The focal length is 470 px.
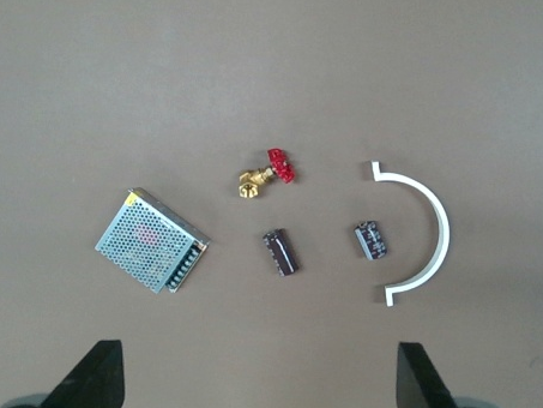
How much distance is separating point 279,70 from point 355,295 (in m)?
0.33

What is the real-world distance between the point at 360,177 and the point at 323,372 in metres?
0.29

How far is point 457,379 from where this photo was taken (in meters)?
0.66

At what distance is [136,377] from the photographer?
718mm

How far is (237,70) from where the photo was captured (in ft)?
2.10

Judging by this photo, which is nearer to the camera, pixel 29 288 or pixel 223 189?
pixel 223 189

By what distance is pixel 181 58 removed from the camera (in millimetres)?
646

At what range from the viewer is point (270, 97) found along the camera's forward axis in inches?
25.14

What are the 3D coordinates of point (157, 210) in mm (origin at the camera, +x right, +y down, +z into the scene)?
(-155, 9, 642)

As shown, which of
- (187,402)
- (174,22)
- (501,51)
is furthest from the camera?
(187,402)

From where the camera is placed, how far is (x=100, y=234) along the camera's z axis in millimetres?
695

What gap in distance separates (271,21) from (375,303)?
0.42m

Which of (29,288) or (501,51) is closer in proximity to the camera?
(501,51)

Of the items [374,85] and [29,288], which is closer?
[374,85]

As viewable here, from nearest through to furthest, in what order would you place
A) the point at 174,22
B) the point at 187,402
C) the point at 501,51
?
the point at 501,51, the point at 174,22, the point at 187,402

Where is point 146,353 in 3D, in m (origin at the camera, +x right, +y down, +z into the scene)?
(-0.187, 0.224, 0.711)

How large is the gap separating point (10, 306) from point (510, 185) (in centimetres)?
75.5

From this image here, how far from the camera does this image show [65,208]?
69.7cm

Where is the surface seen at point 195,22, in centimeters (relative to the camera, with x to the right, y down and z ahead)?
(-10.4, -25.1, 63.8)

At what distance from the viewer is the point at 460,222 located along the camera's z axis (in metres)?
0.63

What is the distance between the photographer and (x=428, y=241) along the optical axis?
636mm

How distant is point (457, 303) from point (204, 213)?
1.242 feet

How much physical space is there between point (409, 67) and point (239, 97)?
234 mm
